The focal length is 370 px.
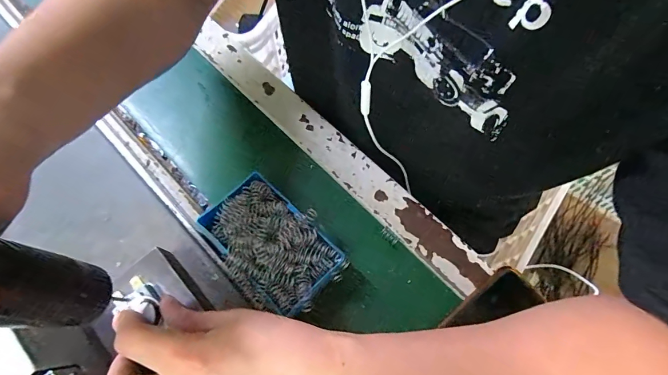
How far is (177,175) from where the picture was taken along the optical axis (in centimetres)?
38.2

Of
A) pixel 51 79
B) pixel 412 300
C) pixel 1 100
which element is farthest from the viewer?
pixel 412 300

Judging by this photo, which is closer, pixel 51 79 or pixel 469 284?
pixel 51 79

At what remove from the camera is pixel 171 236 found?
31.4 centimetres

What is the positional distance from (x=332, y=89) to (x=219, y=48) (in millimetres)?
142

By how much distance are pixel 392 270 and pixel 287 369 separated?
0.155m

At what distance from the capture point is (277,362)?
0.204 m

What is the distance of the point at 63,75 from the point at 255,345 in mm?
178

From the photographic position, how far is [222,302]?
0.311m

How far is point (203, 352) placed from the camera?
20.2 centimetres

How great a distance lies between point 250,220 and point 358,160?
0.123 m

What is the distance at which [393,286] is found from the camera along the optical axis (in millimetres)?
329

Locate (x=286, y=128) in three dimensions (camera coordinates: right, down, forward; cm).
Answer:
(-4.8, -6.0, 38.3)

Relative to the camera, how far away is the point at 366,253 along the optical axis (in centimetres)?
34.3

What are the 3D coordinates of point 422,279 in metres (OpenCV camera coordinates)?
(0.078, 0.081, 0.332)

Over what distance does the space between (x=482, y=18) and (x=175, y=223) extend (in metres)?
0.274

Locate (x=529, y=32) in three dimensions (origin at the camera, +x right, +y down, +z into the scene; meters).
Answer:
(0.104, -0.082, 0.199)

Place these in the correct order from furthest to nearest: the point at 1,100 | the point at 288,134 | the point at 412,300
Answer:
the point at 288,134 > the point at 412,300 > the point at 1,100

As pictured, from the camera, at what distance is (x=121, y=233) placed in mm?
312

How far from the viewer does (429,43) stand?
25.1 centimetres

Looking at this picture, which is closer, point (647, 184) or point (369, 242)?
point (647, 184)

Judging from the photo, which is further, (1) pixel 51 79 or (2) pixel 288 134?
(2) pixel 288 134

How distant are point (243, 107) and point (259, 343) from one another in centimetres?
26.1
